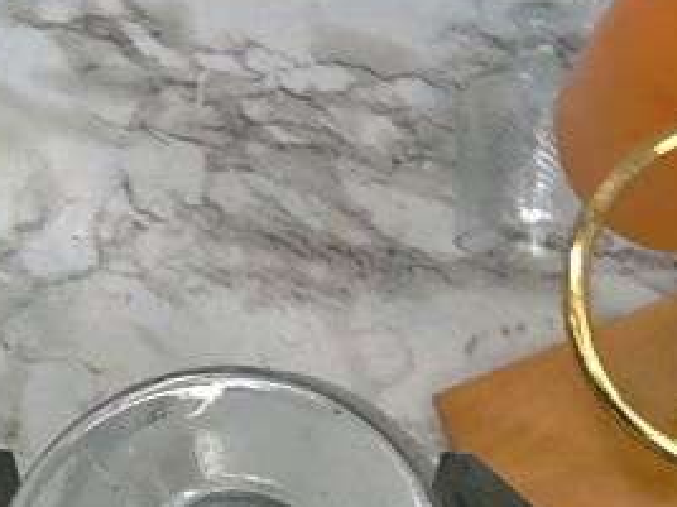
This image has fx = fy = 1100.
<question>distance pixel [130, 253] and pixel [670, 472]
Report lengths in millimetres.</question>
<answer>around 264 mm</answer>
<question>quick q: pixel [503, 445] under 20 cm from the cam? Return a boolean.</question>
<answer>false</answer>
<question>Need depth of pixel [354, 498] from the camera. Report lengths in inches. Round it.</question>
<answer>around 5 in</answer>
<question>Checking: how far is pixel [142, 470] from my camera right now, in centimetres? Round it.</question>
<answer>around 13 cm</answer>
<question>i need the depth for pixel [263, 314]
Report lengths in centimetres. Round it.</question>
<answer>around 51 cm</answer>
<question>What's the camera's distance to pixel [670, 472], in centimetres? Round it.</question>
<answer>around 47 cm</answer>
